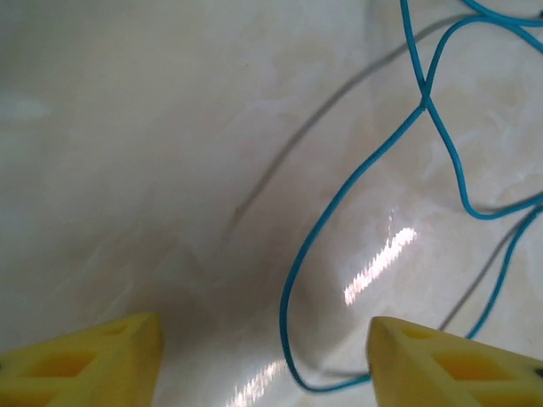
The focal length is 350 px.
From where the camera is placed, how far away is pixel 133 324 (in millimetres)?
82

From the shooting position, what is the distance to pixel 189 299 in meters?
0.098

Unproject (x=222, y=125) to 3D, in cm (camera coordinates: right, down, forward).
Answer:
(-1.3, -2.1, 9.6)

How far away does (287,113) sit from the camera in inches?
3.93

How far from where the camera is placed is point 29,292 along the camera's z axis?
8.8 cm

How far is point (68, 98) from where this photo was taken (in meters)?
0.087

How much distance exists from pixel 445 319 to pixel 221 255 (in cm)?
7.9

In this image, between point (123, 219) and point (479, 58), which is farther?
point (479, 58)

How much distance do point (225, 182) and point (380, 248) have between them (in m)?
0.053

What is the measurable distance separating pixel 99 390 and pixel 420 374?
5.9cm

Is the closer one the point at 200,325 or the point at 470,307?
the point at 200,325

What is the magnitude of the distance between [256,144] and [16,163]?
6.2 centimetres

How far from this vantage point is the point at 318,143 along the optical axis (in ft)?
0.337

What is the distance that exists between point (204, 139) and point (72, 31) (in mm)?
42

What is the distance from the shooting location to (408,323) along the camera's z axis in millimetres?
86

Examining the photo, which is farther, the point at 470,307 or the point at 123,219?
the point at 470,307

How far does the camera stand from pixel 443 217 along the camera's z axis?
0.375 feet

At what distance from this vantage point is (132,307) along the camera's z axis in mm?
95

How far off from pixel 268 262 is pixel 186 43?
0.064 metres

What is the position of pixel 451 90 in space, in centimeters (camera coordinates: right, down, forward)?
(5.7, -3.6, 11.1)

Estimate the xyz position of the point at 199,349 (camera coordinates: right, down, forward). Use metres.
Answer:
(-0.021, 0.042, 0.100)
